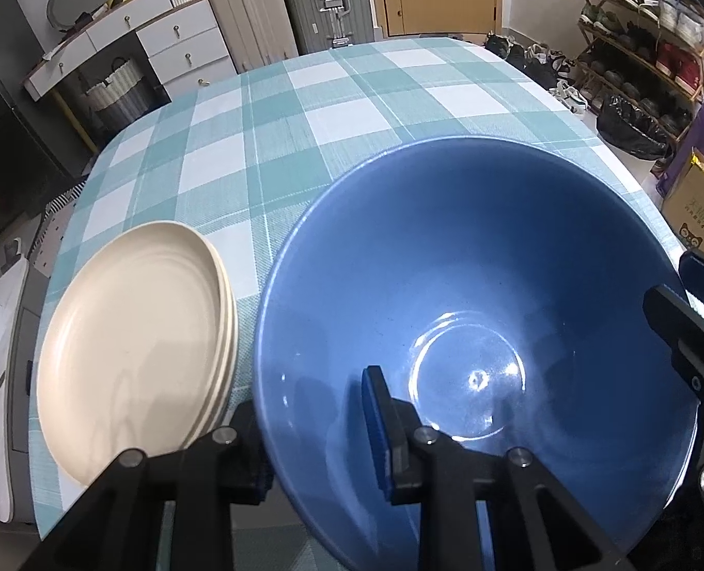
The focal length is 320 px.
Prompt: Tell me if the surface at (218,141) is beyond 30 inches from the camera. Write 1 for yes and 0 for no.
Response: 0

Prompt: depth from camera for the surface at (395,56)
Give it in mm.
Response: about 398 millimeters

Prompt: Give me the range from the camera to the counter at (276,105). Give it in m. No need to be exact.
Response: about 0.35 meters

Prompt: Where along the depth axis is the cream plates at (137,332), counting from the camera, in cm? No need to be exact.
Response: about 20 centimeters

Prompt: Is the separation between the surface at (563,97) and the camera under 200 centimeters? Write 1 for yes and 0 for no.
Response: 1

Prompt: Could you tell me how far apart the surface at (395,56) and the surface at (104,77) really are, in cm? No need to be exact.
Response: about 146 centimeters

